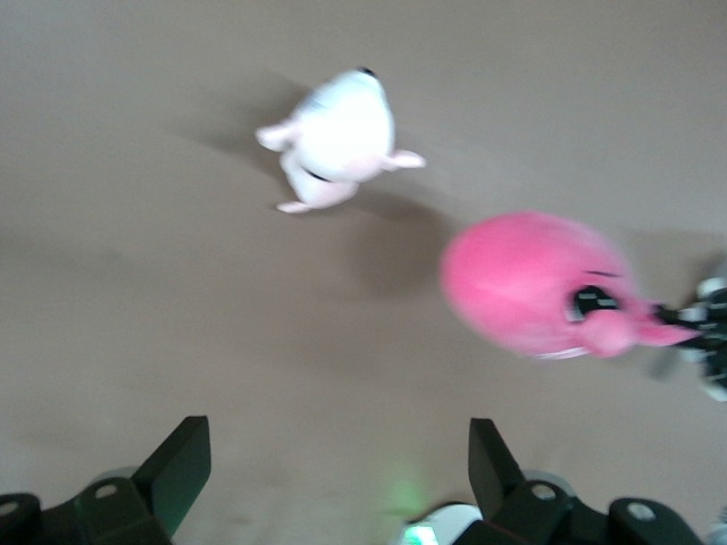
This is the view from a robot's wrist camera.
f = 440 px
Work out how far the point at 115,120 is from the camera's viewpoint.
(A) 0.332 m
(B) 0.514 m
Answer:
(B) 0.514 m
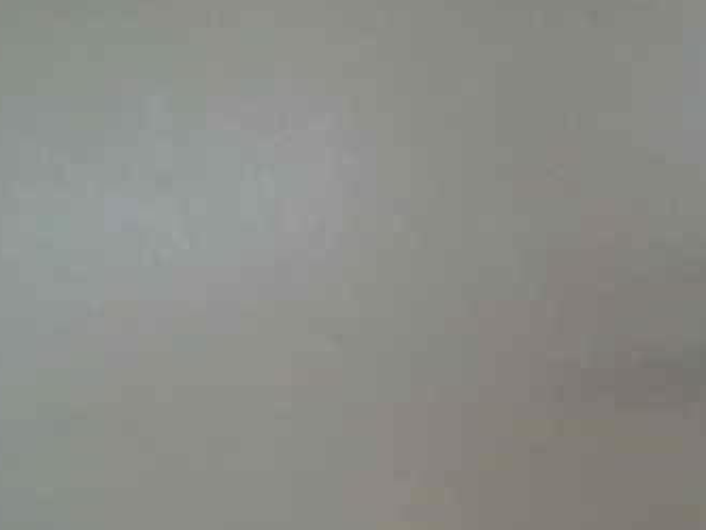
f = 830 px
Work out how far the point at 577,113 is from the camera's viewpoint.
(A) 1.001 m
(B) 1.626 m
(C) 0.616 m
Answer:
(C) 0.616 m
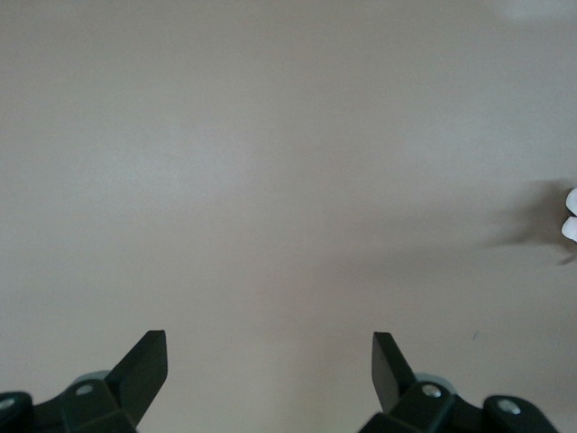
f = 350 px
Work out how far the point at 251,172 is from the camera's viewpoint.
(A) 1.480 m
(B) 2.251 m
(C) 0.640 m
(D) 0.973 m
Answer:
(C) 0.640 m
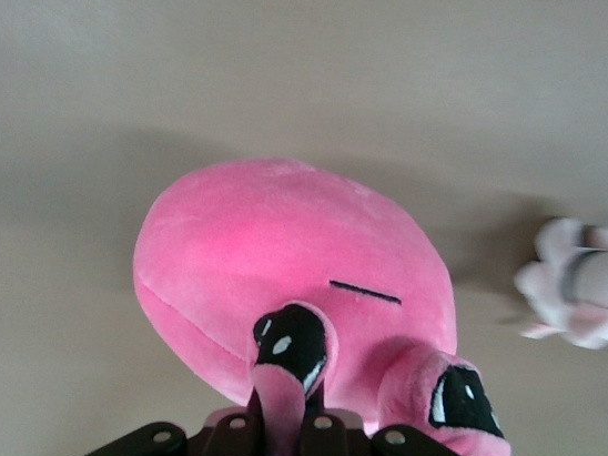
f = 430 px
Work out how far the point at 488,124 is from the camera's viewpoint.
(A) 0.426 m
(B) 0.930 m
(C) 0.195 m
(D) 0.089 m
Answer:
(A) 0.426 m
